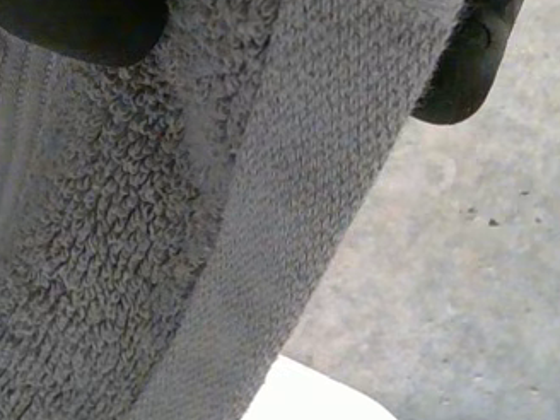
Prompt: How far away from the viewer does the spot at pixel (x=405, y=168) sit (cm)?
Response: About 65.2 centimeters.

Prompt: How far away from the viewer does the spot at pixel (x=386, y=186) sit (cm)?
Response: About 65.7 centimeters.

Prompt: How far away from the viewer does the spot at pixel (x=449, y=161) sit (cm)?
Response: About 65.0 centimeters.

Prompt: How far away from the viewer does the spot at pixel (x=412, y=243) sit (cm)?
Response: About 66.8 centimeters.

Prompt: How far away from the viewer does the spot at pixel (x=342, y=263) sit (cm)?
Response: About 67.3 centimeters.

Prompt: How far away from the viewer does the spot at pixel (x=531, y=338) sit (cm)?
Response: About 68.9 centimeters.

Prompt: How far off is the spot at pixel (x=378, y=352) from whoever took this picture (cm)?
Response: About 69.3 centimeters.

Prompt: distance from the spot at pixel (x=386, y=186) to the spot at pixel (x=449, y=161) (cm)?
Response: About 6.4 centimeters.

